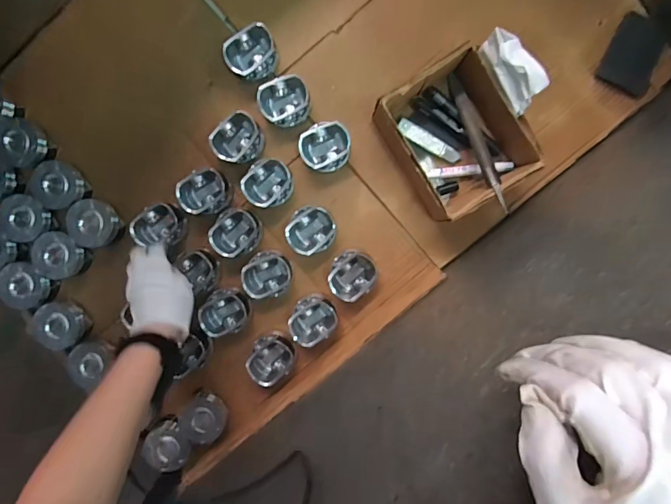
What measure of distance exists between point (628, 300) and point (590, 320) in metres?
0.030

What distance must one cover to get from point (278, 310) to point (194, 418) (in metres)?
0.215

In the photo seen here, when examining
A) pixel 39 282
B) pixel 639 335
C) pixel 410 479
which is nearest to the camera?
pixel 639 335

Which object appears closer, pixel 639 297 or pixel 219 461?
pixel 639 297

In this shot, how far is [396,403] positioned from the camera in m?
0.446

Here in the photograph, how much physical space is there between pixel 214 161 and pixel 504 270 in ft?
1.493

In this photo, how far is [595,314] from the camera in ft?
1.119

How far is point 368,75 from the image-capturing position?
0.647m

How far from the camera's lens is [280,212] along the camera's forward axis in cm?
67.1

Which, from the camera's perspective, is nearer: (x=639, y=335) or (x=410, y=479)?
(x=639, y=335)

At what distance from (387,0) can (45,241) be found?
65.1 cm

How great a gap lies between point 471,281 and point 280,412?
0.354 metres

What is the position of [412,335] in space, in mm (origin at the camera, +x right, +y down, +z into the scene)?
(100, 110, 554)

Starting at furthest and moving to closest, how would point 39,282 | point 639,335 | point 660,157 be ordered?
point 39,282
point 660,157
point 639,335

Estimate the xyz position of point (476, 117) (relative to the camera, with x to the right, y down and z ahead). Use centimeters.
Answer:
(20.1, -19.4, 61.3)

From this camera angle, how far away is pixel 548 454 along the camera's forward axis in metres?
0.215

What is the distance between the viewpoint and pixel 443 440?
34.2cm

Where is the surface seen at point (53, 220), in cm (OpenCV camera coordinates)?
(-45.9, -5.0, 64.0)

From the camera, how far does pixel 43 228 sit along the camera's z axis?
2.066 ft

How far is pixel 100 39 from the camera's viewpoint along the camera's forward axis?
2.165 feet

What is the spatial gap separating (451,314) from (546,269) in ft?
0.396

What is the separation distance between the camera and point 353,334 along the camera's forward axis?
0.679 meters

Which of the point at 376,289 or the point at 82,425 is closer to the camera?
the point at 82,425
